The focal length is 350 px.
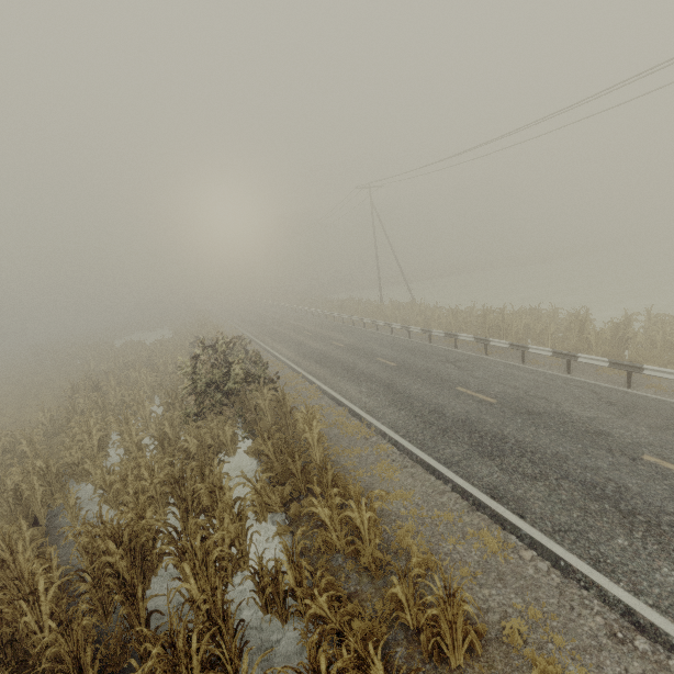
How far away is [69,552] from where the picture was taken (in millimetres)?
8529

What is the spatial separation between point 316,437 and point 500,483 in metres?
4.61

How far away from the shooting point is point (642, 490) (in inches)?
272

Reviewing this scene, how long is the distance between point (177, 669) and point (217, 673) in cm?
70

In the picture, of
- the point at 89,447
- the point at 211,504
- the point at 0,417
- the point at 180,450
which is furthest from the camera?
the point at 0,417

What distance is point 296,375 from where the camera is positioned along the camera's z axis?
18.2 meters

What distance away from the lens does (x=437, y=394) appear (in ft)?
42.1

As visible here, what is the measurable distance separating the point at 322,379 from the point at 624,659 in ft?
43.5

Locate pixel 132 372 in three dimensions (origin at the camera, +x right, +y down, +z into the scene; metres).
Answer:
(-11.49, 2.01, 19.77)

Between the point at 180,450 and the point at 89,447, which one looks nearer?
the point at 180,450

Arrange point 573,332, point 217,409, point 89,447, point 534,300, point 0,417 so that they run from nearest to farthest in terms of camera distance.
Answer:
point 89,447
point 217,409
point 573,332
point 0,417
point 534,300

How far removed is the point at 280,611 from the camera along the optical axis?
230 inches

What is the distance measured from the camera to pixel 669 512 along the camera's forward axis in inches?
249

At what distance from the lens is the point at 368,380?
15.5 m

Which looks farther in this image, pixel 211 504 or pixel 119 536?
pixel 211 504

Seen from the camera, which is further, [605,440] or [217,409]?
[217,409]

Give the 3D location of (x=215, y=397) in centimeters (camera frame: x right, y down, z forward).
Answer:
(-423, 213, 1227)

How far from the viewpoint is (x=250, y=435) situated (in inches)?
492
